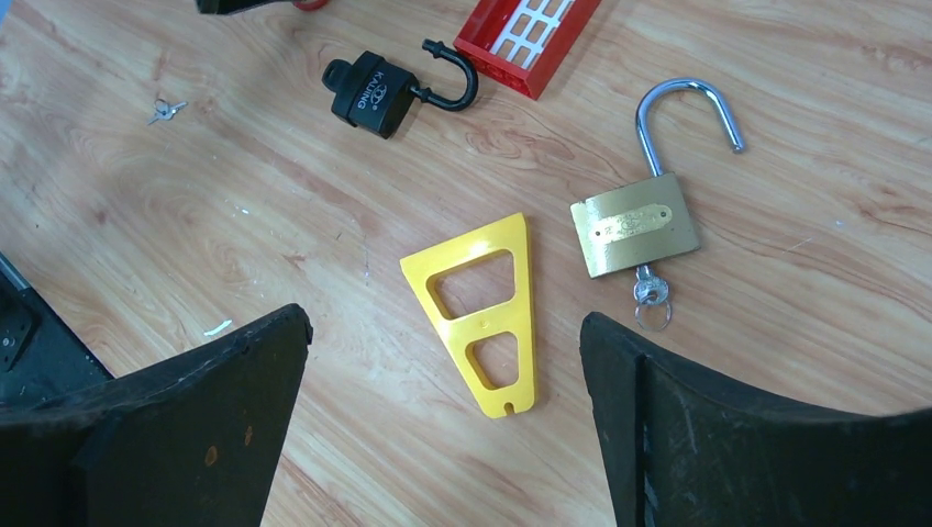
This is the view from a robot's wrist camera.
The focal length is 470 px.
Query: In a copy of this image mirrored left-to-right, is the brass padlock at (635, 230) to the right or left of the black padlock at (377, 88)?
(A) left
(B) right
Result: A
Query: Which direction, left or right in the image, do you nudge the black padlock at (377, 88) to move it nearer the brass padlock at (635, 230)?
(A) left
(B) right
Result: B
Query: Scrolling through this picture from its lower end, which of the black padlock at (377, 88) or the brass padlock at (635, 230) do you come across first?
(A) the black padlock
(B) the brass padlock
Result: B
